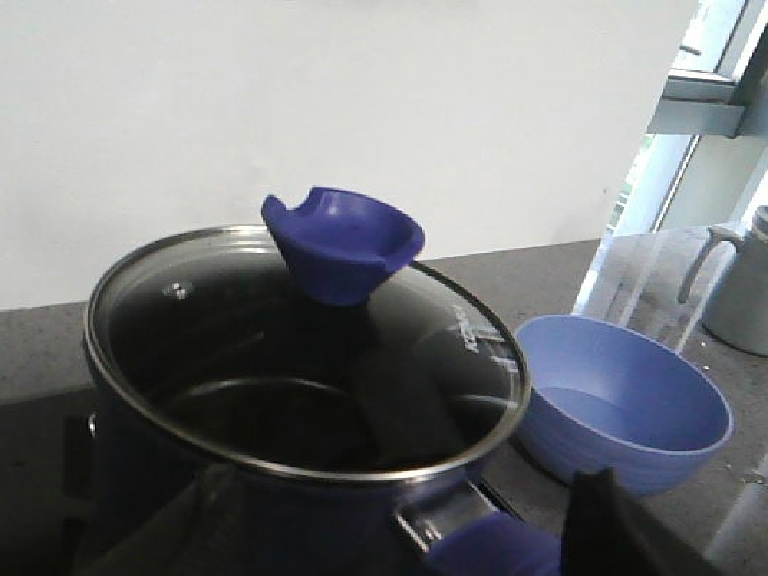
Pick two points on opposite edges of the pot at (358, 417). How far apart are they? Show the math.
True size ≈ 14.2 cm
Edge pixels: (97, 431), (507, 435)
Size in the image = √((507 − 97)² + (435 − 431)²) = 410 px
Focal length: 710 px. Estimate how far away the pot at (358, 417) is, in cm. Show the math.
Distance from the camera = focal length × true size / size in the image = 710 × 14.2 / 410 = 24.6 cm
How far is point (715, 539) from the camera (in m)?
0.458
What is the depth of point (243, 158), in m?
0.516
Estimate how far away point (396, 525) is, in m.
0.227
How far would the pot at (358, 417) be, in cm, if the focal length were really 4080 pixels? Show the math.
Distance from the camera = focal length × true size / size in the image = 4080 × 14.2 / 410 = 141.3 cm
